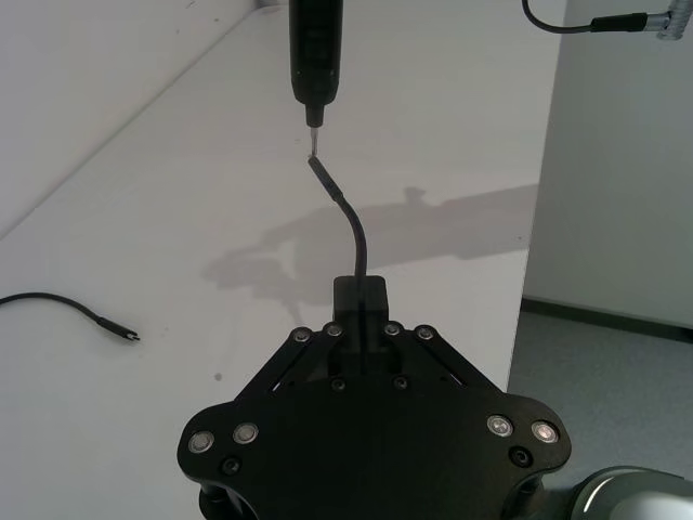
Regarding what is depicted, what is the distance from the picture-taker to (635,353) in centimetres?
110.9

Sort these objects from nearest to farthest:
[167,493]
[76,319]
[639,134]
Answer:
[167,493], [76,319], [639,134]

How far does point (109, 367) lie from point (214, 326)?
8.9 centimetres

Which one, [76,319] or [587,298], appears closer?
[76,319]

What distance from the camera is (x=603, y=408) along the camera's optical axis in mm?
1018

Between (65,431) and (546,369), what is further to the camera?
(546,369)

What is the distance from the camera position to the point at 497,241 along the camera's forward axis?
0.344m

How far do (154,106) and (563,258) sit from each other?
39.39 inches

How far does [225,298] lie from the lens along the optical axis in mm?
354

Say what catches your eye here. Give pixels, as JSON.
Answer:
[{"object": "connector", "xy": [606, 23]}]

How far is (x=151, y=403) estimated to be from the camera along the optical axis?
0.309m

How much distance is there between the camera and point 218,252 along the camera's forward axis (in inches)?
15.40

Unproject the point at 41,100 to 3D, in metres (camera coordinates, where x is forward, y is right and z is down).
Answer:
(0.488, -0.352, -0.187)

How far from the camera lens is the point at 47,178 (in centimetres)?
50.7

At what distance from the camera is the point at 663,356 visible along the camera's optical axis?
110.0cm

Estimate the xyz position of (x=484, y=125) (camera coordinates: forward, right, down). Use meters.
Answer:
(0.447, 0.146, -0.144)

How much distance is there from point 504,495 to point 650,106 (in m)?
0.973

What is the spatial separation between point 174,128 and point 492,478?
0.585 meters
